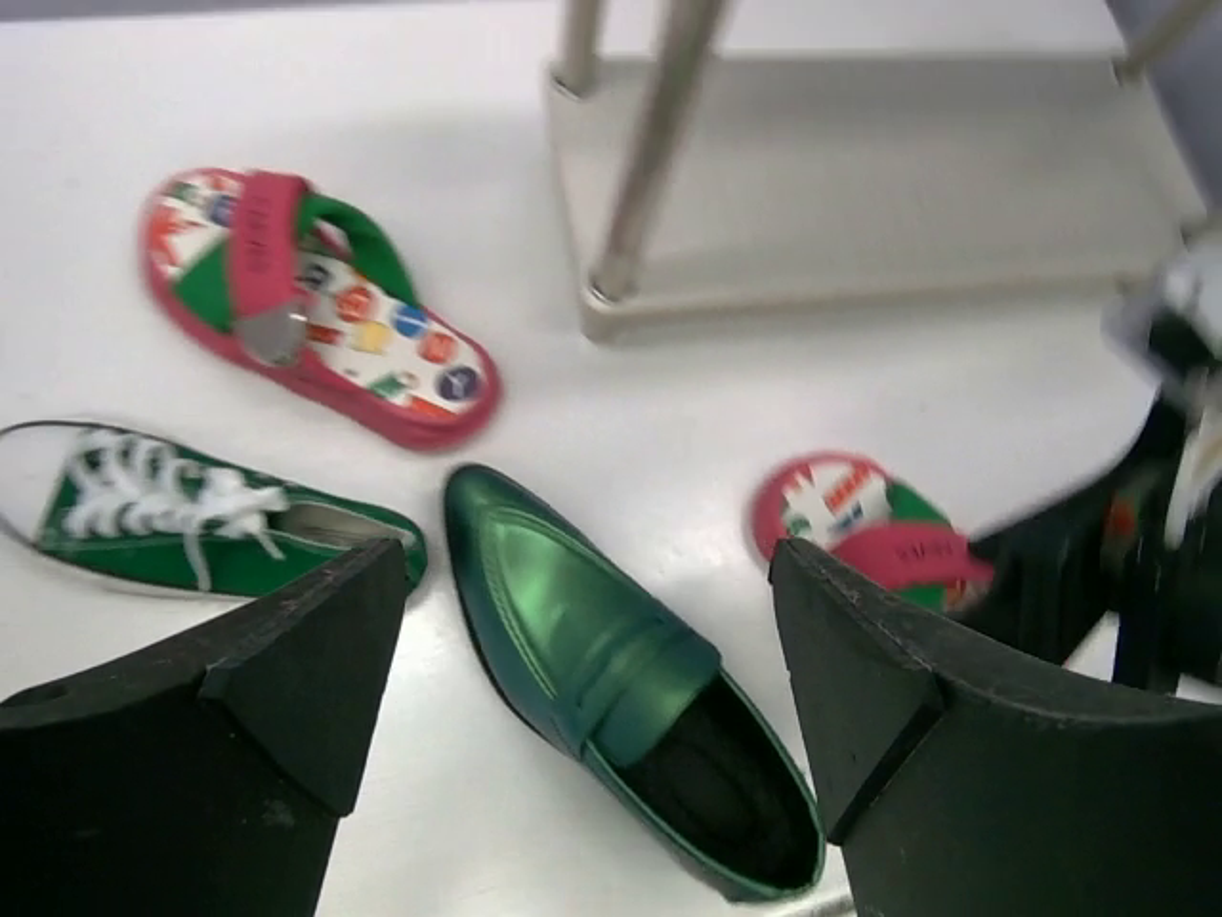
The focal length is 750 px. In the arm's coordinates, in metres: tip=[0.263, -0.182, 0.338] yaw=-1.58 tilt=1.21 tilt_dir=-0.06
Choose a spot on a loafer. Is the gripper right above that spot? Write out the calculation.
Loafer: at (587, 658)
Where the gripper would land: (530, 653)
Gap right in the picture ≈ 0.030 m
Gap up in the picture ≈ -0.003 m
Picture right, in the arm's axes = (cos(yaw), sin(yaw)) = (cos(-1.58), sin(-1.58)) = (-0.009, -1.000)
Picture up, in the arm's axes = (-sin(yaw), cos(yaw)) = (1.000, -0.009)
Move = gap right · picture right + gap up · picture up = 0.030 · (-0.009, -1.000) + (-0.003) · (1.000, -0.009) = (-0.003, -0.030) m
Target = tip + move = (0.263, -0.182) + (-0.003, -0.030) = (0.260, -0.212) m
Distance to move = √((-0.003)² + (-0.030)²) = 0.030 m
Lined up (within 0.02 m)? 0.030 ≥ 0.02, so no
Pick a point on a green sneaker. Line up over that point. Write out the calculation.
Green sneaker: at (121, 505)
Where the gripper would land: (530, 653)
Gap right in the picture ≈ -0.221 m
Gap up in the picture ≈ 0.073 m
Picture right, in the arm's axes = (cos(yaw), sin(yaw)) = (cos(-1.58), sin(-1.58)) = (-0.009, -1.000)
Picture up, in the arm's axes = (-sin(yaw), cos(yaw)) = (1.000, -0.009)
Move = gap right · picture right + gap up · picture up = -0.221 · (-0.009, -1.000) + 0.073 · (1.000, -0.009) = (0.075, 0.220) m
Target = tip + move = (0.263, -0.182) + (0.075, 0.220) = (0.338, 0.038) m
Distance to move = √(0.075² + 0.220²) = 0.232 m
Lined up before moving (within 0.02 m)? 0.232 ≥ 0.02, so no
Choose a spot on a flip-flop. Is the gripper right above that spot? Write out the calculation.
Flip-flop: at (273, 272)
Where the gripper would land: (530, 653)
Gap right in the picture ≈ -0.155 m
Gap up in the picture ≈ 0.209 m
Picture right, in the arm's axes = (cos(yaw), sin(yaw)) = (cos(-1.58), sin(-1.58)) = (-0.009, -1.000)
Picture up, in the arm's axes = (-sin(yaw), cos(yaw)) = (1.000, -0.009)
Move = gap right · picture right + gap up · picture up = -0.155 · (-0.009, -1.000) + 0.209 · (1.000, -0.009) = (0.210, 0.153) m
Target = tip + move = (0.263, -0.182) + (0.210, 0.153) = (0.473, -0.029) m
Distance to move = √(0.210² + 0.153²) = 0.260 m
Lined up (within 0.02 m)? 0.260 ≥ 0.02, so no
